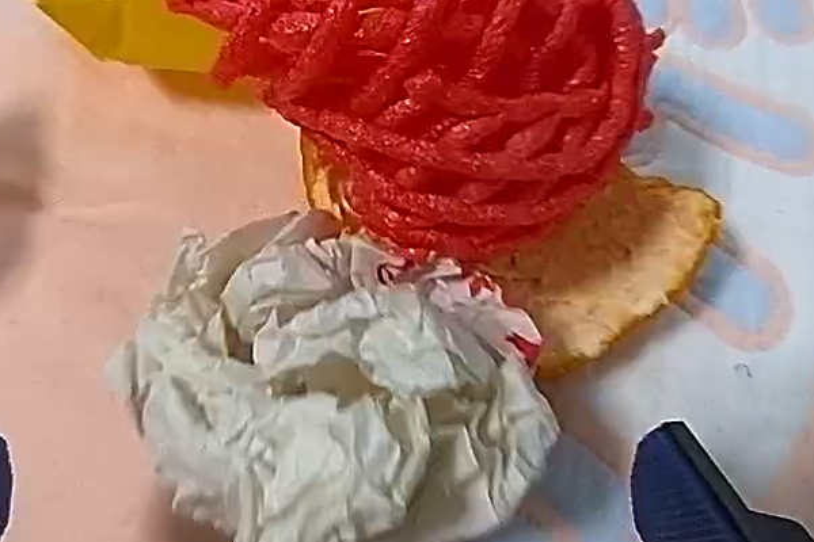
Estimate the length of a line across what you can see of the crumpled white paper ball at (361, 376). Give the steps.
True size ≈ 5.8 cm
Edges: (147, 443), (532, 324)
Size in pixels = √((532 - 147)² + (443 - 324)²) = 403 px
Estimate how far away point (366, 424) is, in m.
0.10
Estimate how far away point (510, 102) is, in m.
0.12
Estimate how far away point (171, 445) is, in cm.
10.5
